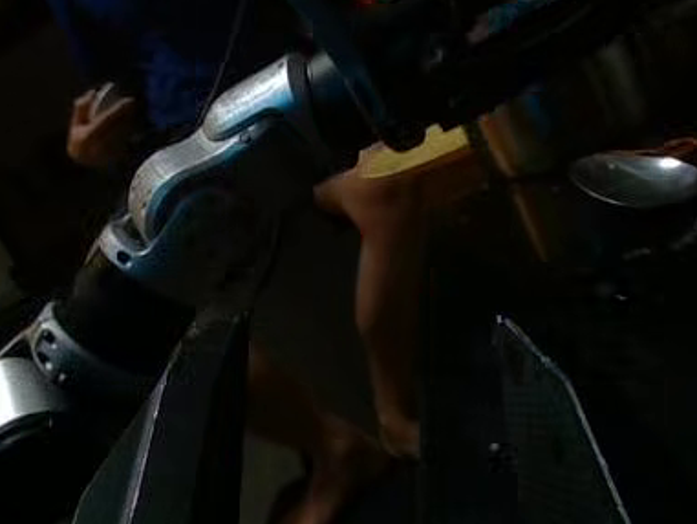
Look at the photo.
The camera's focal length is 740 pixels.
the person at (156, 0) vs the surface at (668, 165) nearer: the surface at (668, 165)
